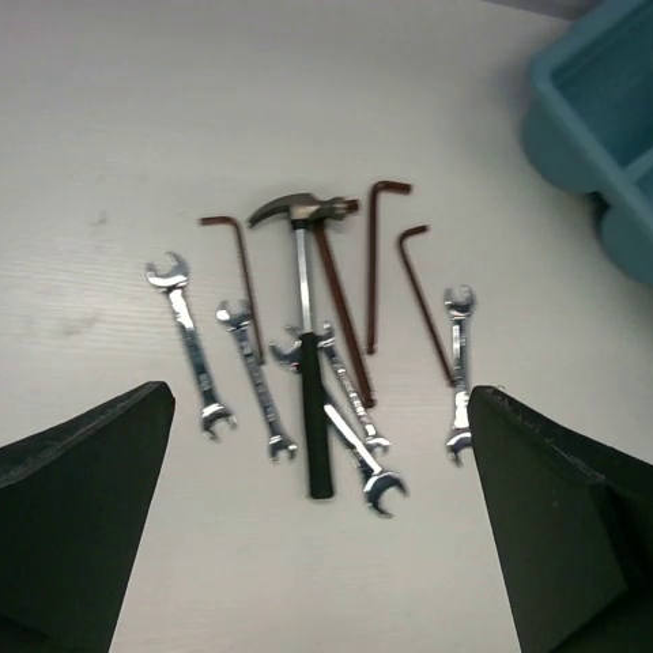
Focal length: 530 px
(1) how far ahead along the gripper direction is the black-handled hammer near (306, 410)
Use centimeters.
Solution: Approx. 13 centimeters.
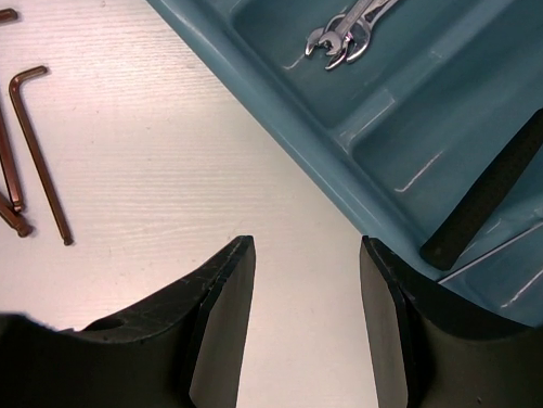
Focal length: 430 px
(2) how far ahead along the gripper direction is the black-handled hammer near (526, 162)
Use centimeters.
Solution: Approx. 10 centimeters.
